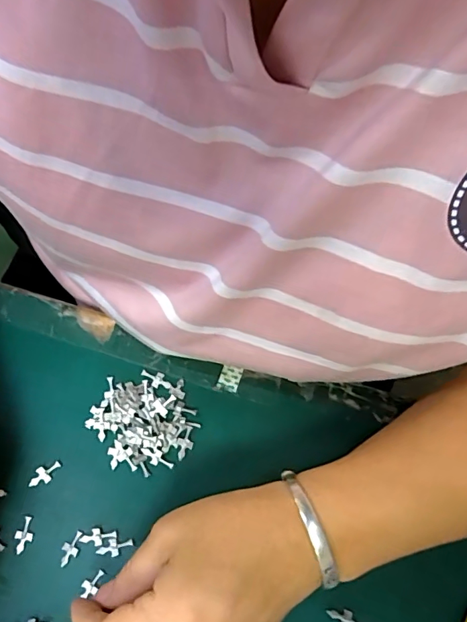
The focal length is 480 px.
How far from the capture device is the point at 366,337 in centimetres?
21.4

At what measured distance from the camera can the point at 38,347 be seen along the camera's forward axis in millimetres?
296

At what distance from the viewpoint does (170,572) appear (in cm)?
18.1

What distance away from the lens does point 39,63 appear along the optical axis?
0.18m

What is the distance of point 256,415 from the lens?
0.29 m

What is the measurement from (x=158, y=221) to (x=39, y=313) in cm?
13.4

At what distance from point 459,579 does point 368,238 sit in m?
0.21

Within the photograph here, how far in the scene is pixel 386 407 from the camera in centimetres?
30.2

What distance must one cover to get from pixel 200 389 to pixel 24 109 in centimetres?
17.4

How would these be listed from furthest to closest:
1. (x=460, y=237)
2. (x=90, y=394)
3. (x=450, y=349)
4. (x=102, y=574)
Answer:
(x=90, y=394), (x=102, y=574), (x=450, y=349), (x=460, y=237)

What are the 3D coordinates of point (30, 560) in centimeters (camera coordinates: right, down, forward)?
(-11.6, 14.3, 23.9)

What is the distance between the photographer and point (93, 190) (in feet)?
0.70

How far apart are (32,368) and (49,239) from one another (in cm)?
8.9

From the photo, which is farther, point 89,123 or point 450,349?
point 450,349

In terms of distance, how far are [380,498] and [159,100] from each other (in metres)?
0.18

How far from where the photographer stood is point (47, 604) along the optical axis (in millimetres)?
231

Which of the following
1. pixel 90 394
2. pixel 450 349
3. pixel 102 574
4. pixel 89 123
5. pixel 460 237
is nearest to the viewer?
pixel 460 237

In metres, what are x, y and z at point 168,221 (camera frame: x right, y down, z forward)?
(-0.031, -0.038, 0.220)

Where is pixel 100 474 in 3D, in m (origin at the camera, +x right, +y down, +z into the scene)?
(-0.080, 0.098, 0.265)

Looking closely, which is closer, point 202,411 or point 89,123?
point 89,123

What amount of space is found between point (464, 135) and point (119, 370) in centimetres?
21.0

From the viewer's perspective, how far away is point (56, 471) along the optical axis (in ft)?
0.86

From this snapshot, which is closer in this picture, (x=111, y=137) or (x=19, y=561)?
(x=111, y=137)
